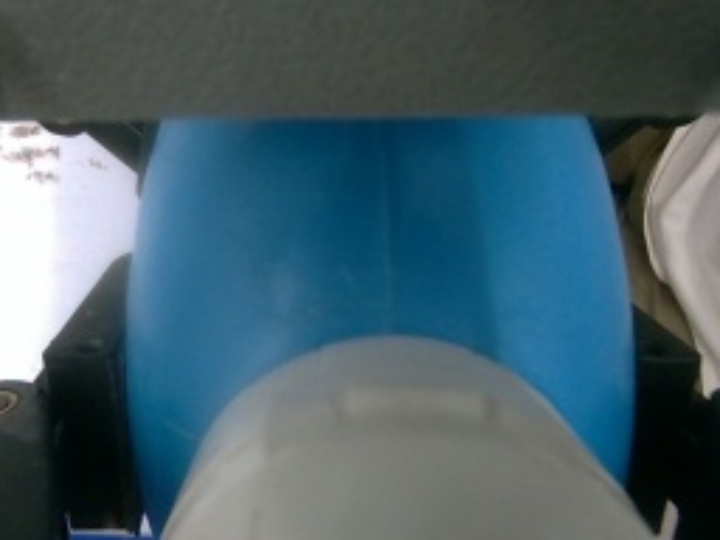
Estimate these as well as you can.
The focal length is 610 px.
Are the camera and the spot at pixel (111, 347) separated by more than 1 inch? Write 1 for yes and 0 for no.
1
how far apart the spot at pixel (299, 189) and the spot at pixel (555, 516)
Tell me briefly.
About 1.6 inches apart.
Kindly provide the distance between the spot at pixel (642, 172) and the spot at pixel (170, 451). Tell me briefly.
That's roughly 16.6 inches.
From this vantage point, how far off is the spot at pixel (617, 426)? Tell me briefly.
It's about 3.1 inches away.
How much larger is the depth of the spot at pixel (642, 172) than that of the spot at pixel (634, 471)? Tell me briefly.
I'd say 13.5 inches.
